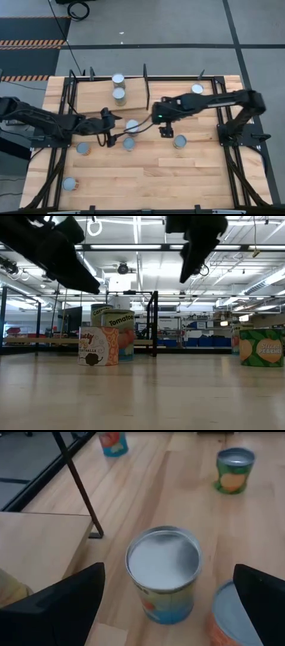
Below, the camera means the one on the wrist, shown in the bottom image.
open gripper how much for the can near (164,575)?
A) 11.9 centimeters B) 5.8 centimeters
B
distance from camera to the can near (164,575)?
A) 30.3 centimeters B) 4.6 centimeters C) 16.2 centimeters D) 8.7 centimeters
C
